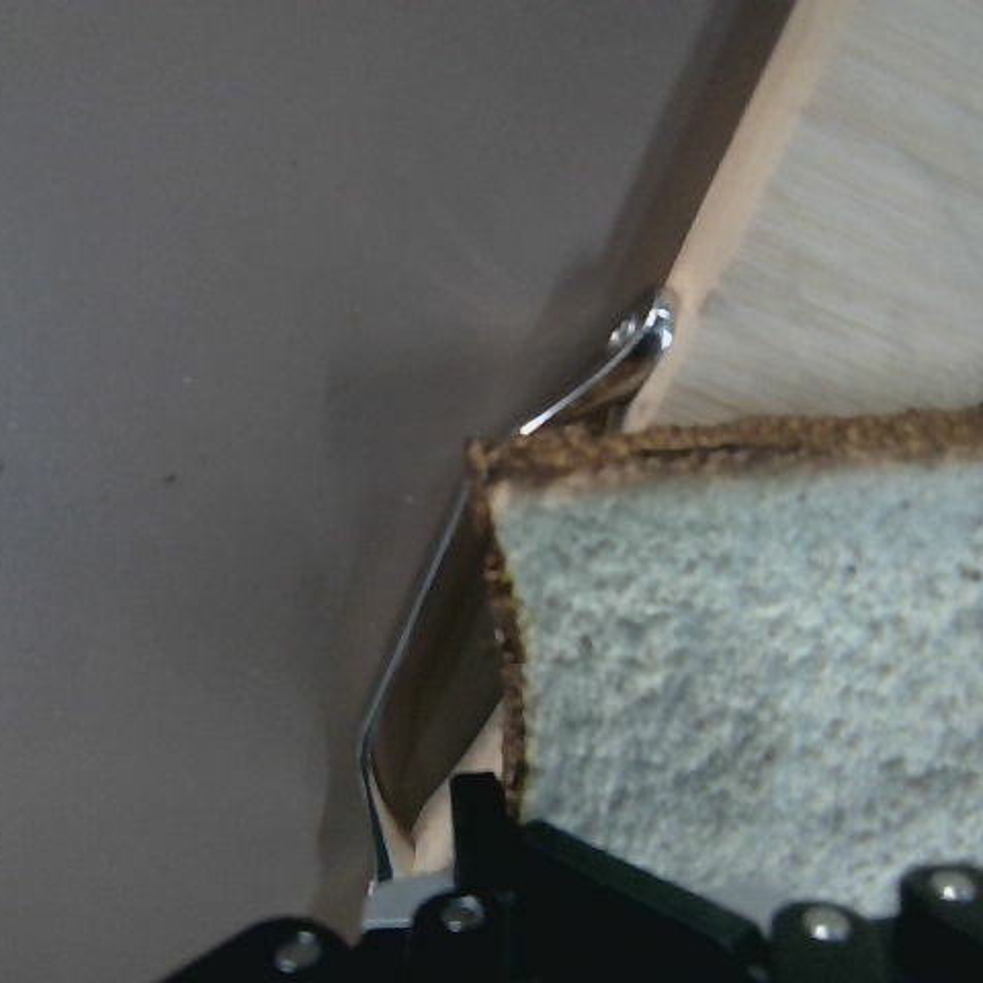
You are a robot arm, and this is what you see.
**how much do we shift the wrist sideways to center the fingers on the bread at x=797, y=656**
40 mm right

